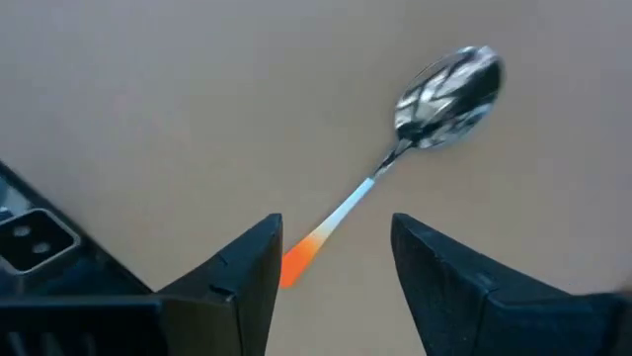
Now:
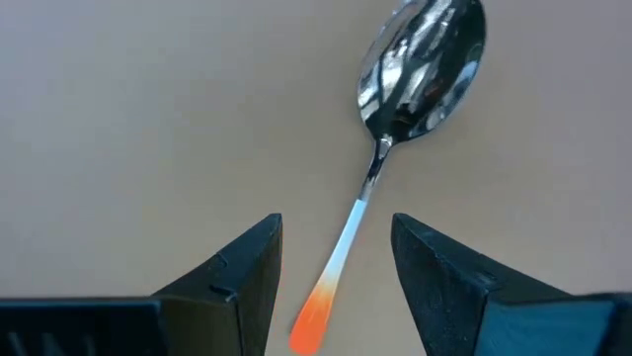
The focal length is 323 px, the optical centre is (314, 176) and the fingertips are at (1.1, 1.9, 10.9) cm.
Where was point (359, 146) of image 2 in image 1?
[384, 142]
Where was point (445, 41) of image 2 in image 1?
[470, 85]
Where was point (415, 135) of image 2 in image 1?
[429, 146]
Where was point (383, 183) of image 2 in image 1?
[392, 172]
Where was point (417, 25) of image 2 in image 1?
[455, 69]
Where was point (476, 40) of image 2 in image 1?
[491, 91]
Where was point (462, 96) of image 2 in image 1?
[474, 125]
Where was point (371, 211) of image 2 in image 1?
[376, 190]
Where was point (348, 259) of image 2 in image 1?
[344, 220]
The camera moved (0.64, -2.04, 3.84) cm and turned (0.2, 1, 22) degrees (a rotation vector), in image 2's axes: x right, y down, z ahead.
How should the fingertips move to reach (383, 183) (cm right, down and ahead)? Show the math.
Same point in image 1: (392, 172)
Lens distortion: small
Corrected for the turn = (392, 172) rotated by (-0.2, -1, -22) degrees = (379, 145)
Shift in y = 145 - 183 = -38 px
Pixels from centre = 145 - 176 = -31 px
Depth = (focal length * move down - pixels from centre * move ahead) / shift = (323 * (-2.04) - (-31) * 3.84) / (-38) = (-658.92 - (-119.04)) / (-38) = -539.88 / (-38) = 14.2 cm
Right of the camera = (x - centre x) * depth / focal length = (383 - 314) * 14.2 / 323 = 3.0 cm
Down from the camera = (y - centre y) * depth / focal length = (183 - 176) * 14.2 / 323 = 0.3 cm
Offset = (right, down, depth) - fingertips = (3.0, 0.3, 14.2) - (1.1, 1.9, 10.9) = (1.9, -1.6, 3.3) cm
Would the fingertips close on that exact spot? no
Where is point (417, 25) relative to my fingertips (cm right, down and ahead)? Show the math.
Same point in image 1: (455, 69)
Lens distortion: small, but the parallax is too slight for a reliable depth
Depth by eye: about 10.9 cm
Right of the camera = (x - centre x) * depth / focal length = (417 - 314) * 10.9 / 323 = 3.5 cm
Down from the camera = (y - centre y) * depth / focal length = (25 - 176) * 10.9 / 323 = -5.1 cm
Offset = (right, down, depth) - fingertips = (3.5, -5.1, 10.9) - (1.1, 1.9, 10.9) = (2.4, -7.0, 0.0) cm
Would the fingertips close on that exact spot? no
